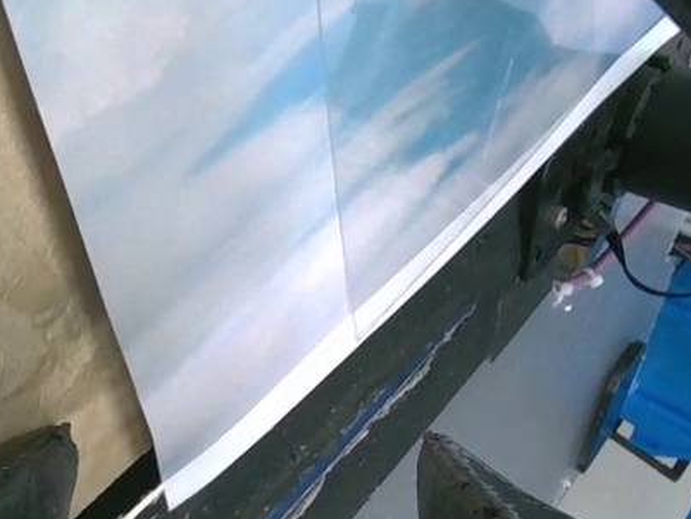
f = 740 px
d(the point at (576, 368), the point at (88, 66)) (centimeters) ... 50
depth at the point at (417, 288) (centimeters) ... 26
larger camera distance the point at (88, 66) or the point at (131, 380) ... point at (131, 380)
